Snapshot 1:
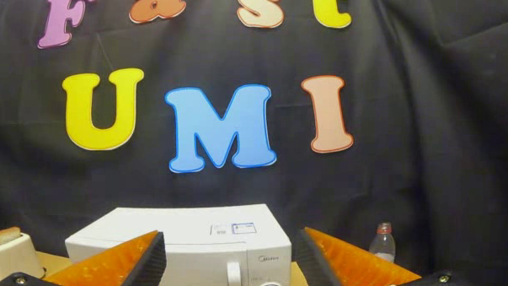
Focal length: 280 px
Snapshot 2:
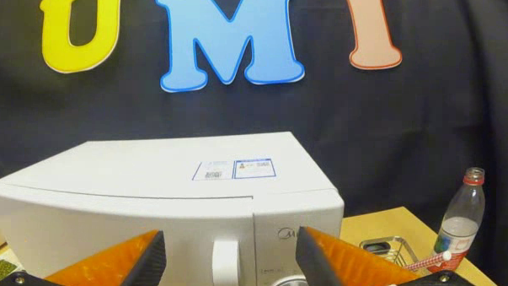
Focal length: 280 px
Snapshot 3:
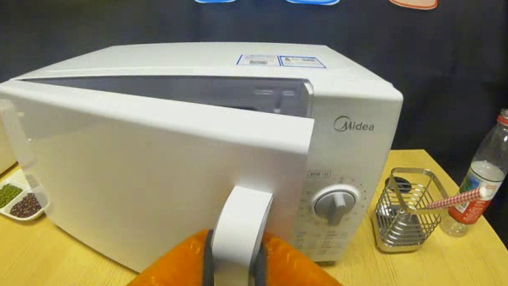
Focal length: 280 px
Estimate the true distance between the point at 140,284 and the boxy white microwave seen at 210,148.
7.7 cm

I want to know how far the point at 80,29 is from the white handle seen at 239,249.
74.4 cm

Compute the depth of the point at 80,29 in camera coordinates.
56.3 cm

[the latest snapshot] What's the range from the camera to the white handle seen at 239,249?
11.6 cm

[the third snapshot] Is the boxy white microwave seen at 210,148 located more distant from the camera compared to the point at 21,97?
No

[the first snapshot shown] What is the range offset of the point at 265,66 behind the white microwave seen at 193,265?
50.7 cm

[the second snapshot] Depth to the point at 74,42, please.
58.5 cm

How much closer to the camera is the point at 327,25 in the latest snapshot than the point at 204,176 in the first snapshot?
29.9 cm

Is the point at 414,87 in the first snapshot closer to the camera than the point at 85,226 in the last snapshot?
No

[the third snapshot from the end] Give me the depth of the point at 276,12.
91.5 cm

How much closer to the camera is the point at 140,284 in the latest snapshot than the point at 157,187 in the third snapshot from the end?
74.2 cm

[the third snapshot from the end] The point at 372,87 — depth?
88.4 cm

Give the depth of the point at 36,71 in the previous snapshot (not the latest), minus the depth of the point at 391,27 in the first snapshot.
-30.1 cm

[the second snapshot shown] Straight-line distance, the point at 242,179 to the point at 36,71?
74.0 cm

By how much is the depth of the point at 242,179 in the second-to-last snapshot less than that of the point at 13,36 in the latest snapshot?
28.8 cm

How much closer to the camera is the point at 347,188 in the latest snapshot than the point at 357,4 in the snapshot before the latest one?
36.5 cm

